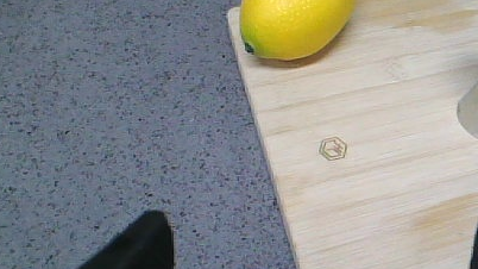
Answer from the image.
Input: Say whether the lemon is less than 0.2m from the pincer tips.
Output: no
